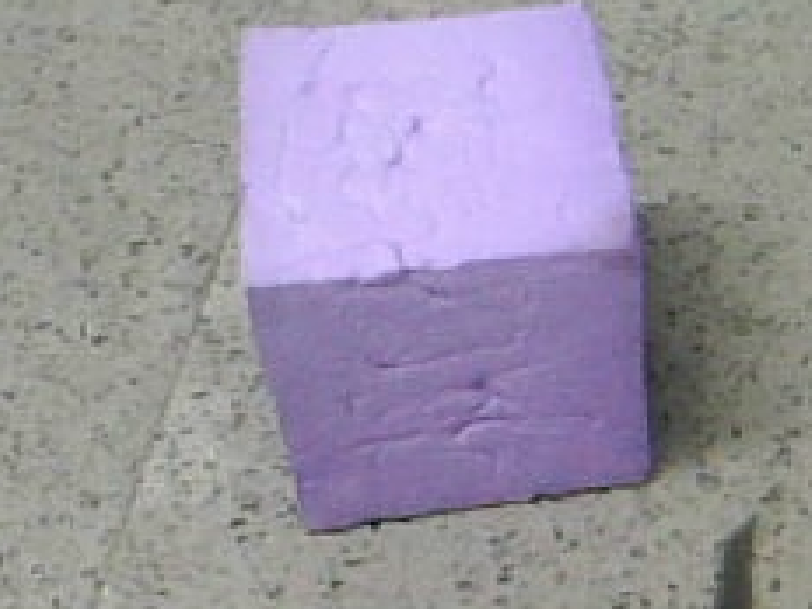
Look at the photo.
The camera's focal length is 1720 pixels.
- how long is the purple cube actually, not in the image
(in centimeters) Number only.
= 8.1
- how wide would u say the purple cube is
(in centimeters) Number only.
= 5.7
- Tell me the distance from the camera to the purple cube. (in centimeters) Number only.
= 25.8
